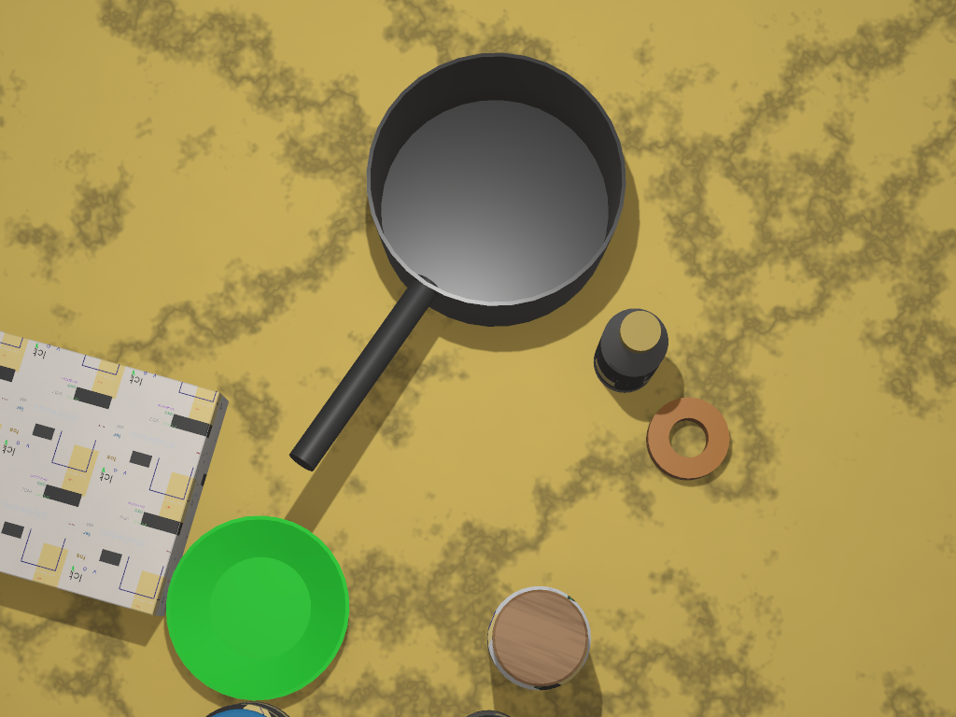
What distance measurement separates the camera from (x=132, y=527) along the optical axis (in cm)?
150.6

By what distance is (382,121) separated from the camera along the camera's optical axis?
1.497 m

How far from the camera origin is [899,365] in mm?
1586

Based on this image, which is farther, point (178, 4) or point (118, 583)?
point (178, 4)

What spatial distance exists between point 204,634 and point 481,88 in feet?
1.621

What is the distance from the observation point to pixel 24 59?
1.623 meters

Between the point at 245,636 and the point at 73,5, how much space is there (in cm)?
54.8

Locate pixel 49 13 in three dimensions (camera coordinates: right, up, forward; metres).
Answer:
(-0.361, 0.290, 1.629)

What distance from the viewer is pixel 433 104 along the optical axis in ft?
5.174

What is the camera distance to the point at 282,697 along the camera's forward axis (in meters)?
1.545

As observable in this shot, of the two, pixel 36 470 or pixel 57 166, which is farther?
pixel 57 166

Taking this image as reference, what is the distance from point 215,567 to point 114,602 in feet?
0.302

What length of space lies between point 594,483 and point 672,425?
0.079 metres

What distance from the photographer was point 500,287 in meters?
1.591

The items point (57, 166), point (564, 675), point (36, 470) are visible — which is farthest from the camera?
point (57, 166)

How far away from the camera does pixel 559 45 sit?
1.626m

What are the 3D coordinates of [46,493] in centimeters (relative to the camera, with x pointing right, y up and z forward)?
(-33.7, -10.5, 151.0)

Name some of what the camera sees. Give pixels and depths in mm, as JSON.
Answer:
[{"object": "jar", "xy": [539, 638], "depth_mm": 1425}, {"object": "plate", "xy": [258, 608], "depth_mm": 1552}]
